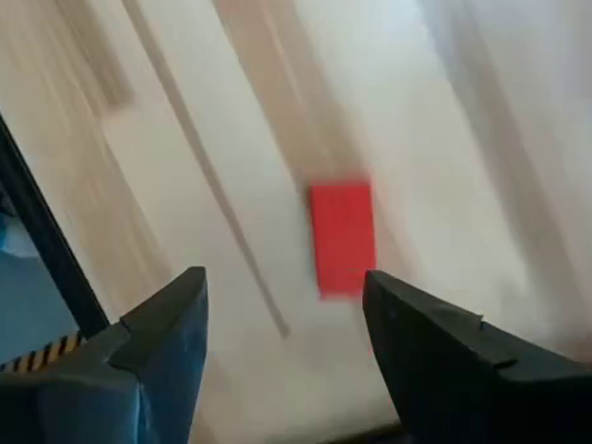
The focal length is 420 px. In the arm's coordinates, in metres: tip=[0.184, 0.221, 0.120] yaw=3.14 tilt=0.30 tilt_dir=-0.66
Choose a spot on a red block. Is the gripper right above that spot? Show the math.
Red block: pixel (339, 199)
Where the gripper would land: (322, 211)
Gap right in the image ≈ 0.008 m
Gap up in the image ≈ 0.007 m
Image right, in the arm's axes = (cos(yaw), sin(yaw)) = (cos(3.14), sin(3.14)) = (-1.000, 0.002)
Image up, in the arm's axes = (-sin(yaw), cos(yaw)) = (-0.002, -1.000)
Move = gap right · image right + gap up · image up = 0.008 · (-1.000, 0.002) + 0.007 · (-0.002, -1.000) = (-0.008, -0.007) m
Target = tip + move = (0.184, 0.221) + (-0.008, -0.007) = (0.176, 0.214) m
Distance to move = √((-0.008)² + (-0.007)²) = 0.011 m
Lined up (within 0.02 m)? 0.011 < 0.02, so yes
